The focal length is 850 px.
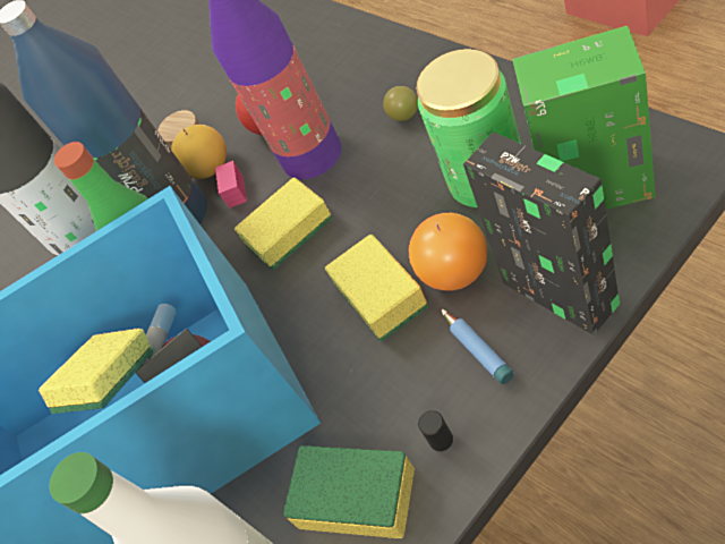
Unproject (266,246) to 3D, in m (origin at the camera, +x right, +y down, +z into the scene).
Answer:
(-0.101, -0.027, 0.900)

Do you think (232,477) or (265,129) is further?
(265,129)

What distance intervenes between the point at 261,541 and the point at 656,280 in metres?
0.42

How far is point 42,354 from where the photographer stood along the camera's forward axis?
843 millimetres

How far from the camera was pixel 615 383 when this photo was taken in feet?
5.08

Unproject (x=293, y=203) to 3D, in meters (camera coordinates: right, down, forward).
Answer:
(-0.075, -0.075, 0.923)

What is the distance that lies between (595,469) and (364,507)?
0.89 m

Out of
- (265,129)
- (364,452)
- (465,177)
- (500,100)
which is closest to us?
(364,452)

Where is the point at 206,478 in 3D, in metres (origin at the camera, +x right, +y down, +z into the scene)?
(-0.142, 0.188, 0.772)

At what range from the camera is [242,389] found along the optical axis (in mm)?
710

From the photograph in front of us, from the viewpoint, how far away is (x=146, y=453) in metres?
0.71

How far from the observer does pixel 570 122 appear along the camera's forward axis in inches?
28.85

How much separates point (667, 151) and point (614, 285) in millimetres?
190

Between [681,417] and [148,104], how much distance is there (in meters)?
1.02

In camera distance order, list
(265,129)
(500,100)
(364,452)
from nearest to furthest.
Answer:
1. (364,452)
2. (500,100)
3. (265,129)

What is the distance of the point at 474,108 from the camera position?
0.77 meters

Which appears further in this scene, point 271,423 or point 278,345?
point 278,345

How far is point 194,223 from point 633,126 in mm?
406

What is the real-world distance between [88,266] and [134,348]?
0.10 meters

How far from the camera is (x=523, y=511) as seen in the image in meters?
1.47

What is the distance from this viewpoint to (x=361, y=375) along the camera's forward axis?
81.1 centimetres

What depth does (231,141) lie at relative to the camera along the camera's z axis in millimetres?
1067

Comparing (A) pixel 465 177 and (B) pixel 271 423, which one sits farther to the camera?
(A) pixel 465 177
